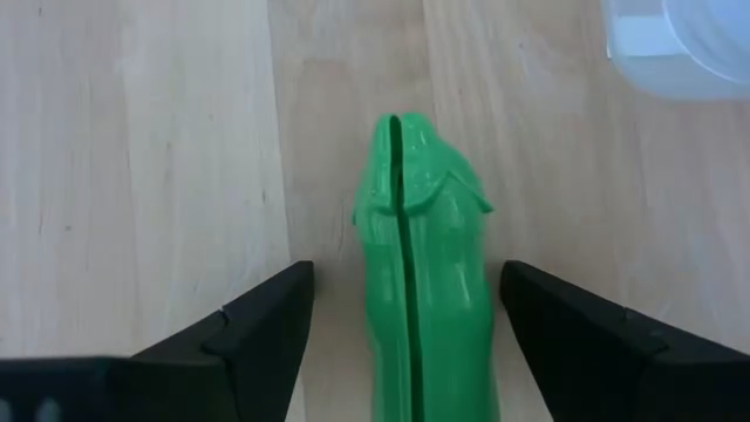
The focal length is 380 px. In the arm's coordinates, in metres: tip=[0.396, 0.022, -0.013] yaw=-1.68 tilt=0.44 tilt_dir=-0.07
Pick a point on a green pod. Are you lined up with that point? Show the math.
Green pod: pixel (418, 270)
Spot straight below the gripper: (413, 280)
Gap right in the image: about -0.001 m
Gap up in the image: about 0.005 m
Image right, in the arm's axes = (cos(yaw), sin(yaw)) = (cos(-1.68), sin(-1.68)) = (-0.109, -0.994)
Image up, in the arm's axes = (-sin(yaw), cos(yaw)) = (0.994, -0.109)
Move = gap right * image right + gap up * image up = -0.001 * (-0.109, -0.994) + 0.005 * (0.994, -0.109) = (0.005, 0.000) m
Goal = tip + move = (0.396, 0.022) + (0.005, 0.000) = (0.401, 0.022) m
Length of the move = sqrt(0.005^2 + 0.000^2) = 0.005 m
Lined up (within 0.02 m)? 0.005 < 0.02, so yes
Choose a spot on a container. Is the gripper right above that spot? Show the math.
Container: pixel (687, 42)
Spot straight below the gripper: (413, 280)
Gap right in the image: about 0.075 m
Gap up in the image: about 0.065 m
Image right, in the arm's axes = (cos(yaw), sin(yaw)) = (cos(-1.68), sin(-1.68)) = (-0.109, -0.994)
Image up, in the arm's axes = (-sin(yaw), cos(yaw)) = (0.994, -0.109)
Move = gap right * image right + gap up * image up = 0.075 * (-0.109, -0.994) + 0.065 * (0.994, -0.109) = (0.056, -0.082) m
Goal = tip + move = (0.396, 0.022) + (0.056, -0.082) = (0.452, -0.060) m
Length of the move = sqrt(0.056^2 + (-0.082)^2) = 0.099 m
Lined up (within 0.02 m)? 0.099 >= 0.02, so no
